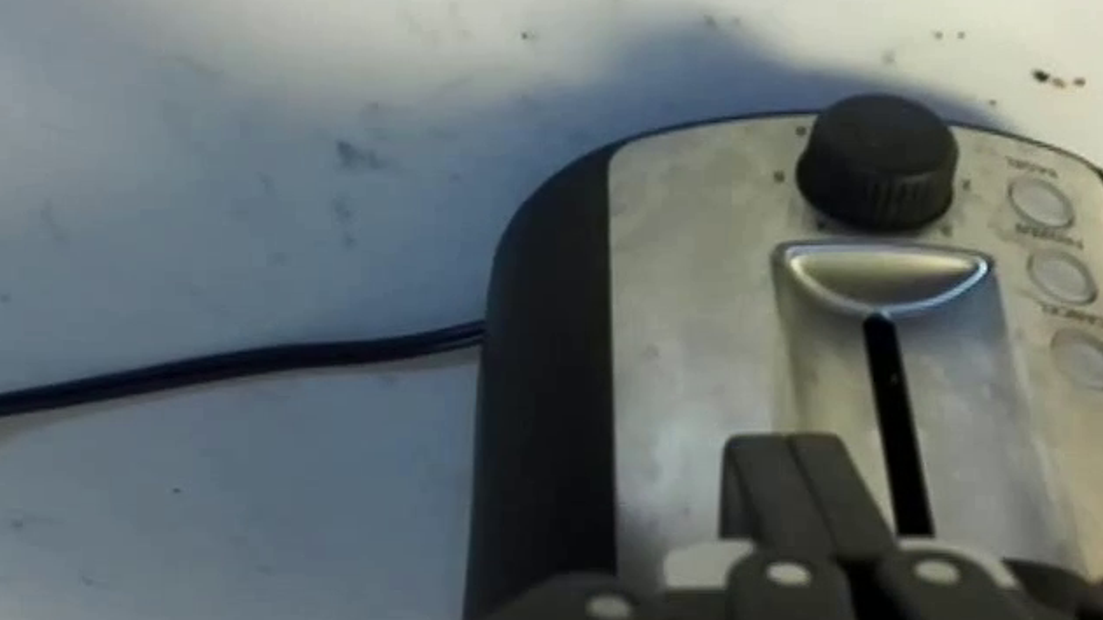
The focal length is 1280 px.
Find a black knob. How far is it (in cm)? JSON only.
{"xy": [879, 163], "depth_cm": 22.9}
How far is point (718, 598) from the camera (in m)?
0.130
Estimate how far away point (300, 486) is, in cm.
38.7
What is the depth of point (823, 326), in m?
0.230
